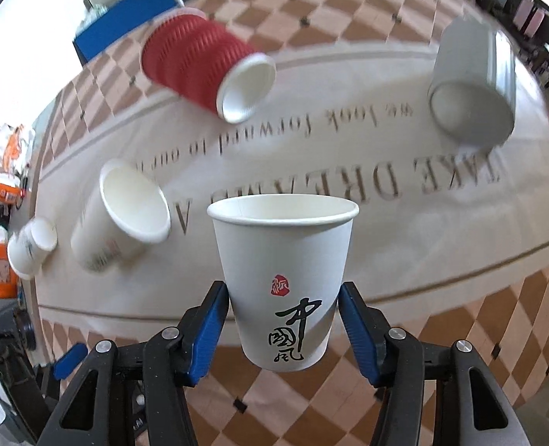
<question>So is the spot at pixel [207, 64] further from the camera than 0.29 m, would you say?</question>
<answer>No</answer>
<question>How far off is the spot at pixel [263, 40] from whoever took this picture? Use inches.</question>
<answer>8.5 in</answer>
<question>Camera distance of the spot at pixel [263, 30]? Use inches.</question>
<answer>8.7 in</answer>
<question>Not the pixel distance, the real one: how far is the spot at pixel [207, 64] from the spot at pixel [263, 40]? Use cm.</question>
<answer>12.1 cm</answer>
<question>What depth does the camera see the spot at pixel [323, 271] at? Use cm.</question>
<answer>9.2 cm</answer>
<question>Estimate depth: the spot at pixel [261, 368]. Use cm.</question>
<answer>17.0 cm</answer>
